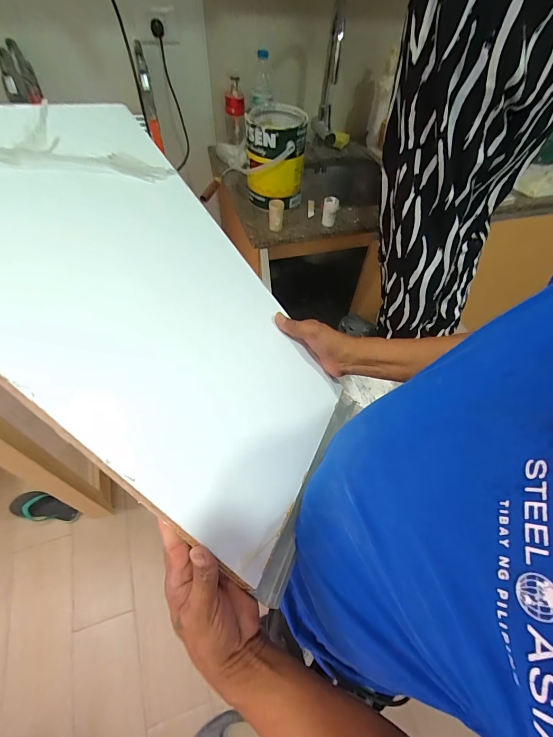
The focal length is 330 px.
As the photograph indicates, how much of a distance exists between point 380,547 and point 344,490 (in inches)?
2.66

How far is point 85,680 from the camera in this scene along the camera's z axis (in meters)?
0.98

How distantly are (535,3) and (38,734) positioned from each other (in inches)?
76.21

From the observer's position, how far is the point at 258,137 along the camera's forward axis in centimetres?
90.3

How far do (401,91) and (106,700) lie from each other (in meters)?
1.73

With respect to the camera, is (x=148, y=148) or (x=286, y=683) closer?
(x=286, y=683)

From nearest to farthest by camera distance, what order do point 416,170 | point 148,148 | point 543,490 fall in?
1. point 543,490
2. point 148,148
3. point 416,170

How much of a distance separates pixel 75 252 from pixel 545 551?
520 millimetres

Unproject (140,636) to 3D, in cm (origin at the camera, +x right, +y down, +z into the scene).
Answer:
(-45.9, 92.3, 105.2)

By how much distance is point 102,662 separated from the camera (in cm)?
101.1

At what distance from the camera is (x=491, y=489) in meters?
0.16

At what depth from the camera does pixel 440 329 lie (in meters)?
0.97

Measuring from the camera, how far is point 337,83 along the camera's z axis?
3.548 ft

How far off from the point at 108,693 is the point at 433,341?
141.3cm

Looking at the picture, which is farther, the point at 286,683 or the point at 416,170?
the point at 416,170

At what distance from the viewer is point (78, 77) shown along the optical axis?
1199 millimetres

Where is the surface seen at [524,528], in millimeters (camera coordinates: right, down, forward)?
(110, 72, 136)

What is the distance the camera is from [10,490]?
4.148ft

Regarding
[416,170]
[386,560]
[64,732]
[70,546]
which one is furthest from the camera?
[70,546]

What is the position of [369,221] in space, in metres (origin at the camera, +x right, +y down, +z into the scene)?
(0.285, -0.430, 1.039)

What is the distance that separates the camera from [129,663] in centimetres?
101.7

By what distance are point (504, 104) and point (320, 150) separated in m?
0.83

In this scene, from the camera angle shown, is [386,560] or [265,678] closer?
[386,560]
